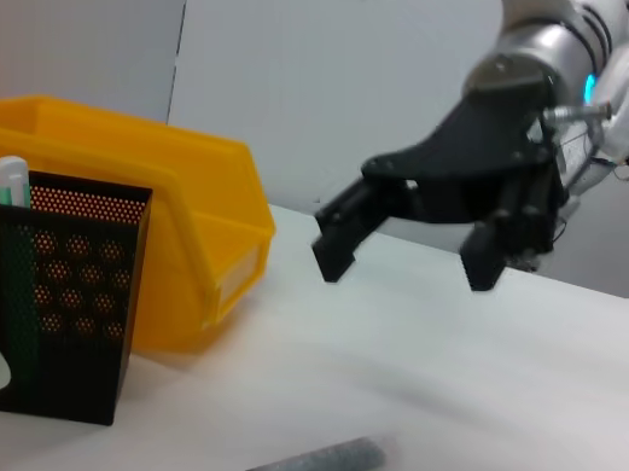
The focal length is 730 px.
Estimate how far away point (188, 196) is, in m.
0.560
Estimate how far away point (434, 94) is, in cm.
82.0
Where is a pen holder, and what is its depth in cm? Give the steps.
Location: (67, 255)
Edge pixels: (41, 416), (75, 178)
Span in the image = √((75 - 41)² + (416 - 178)²) = 240 px
Physical span ≈ 12.9 cm
Depth = focal length × physical span / span in the image = 730 × 12.9 / 240 = 39.2 cm
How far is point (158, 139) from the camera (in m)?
0.561
